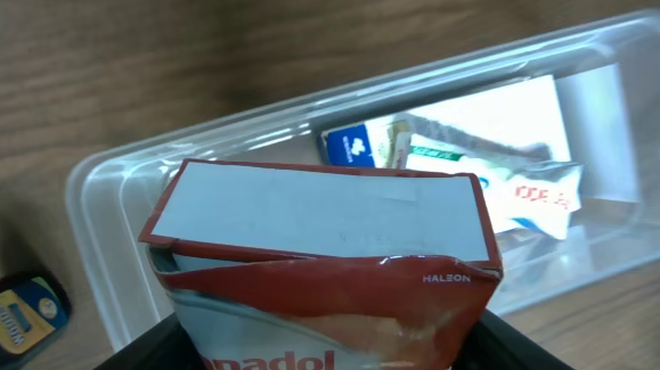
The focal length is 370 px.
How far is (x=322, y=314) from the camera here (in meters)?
0.068

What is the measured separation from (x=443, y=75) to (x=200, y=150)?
18.9 cm

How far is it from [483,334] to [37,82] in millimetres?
299

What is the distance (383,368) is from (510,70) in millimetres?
278

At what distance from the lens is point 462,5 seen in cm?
28.1

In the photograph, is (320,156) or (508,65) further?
(508,65)

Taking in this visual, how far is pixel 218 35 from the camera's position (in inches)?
10.11

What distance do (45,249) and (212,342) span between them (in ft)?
0.814

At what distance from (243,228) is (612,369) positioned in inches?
15.64

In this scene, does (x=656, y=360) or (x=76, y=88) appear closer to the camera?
(x=76, y=88)

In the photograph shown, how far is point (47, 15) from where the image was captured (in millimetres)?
240

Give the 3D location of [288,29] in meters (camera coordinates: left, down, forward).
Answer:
(0.029, -0.112, 0.263)

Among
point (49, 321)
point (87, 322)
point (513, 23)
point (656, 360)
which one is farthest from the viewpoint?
point (656, 360)

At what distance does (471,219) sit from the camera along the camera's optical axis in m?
0.071

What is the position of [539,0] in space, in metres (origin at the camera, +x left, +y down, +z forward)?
(-0.165, -0.145, 0.290)

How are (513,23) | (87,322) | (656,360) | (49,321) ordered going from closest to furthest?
1. (49,321)
2. (87,322)
3. (513,23)
4. (656,360)

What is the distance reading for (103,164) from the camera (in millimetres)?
251

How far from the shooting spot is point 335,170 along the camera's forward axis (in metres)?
0.078

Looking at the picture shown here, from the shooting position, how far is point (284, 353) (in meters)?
0.074

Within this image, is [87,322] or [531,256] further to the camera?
[531,256]

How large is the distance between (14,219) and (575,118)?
0.424 meters

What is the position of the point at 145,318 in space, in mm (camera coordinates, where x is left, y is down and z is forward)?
(133, 96, 262)

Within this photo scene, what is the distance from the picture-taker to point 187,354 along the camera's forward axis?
7.9cm
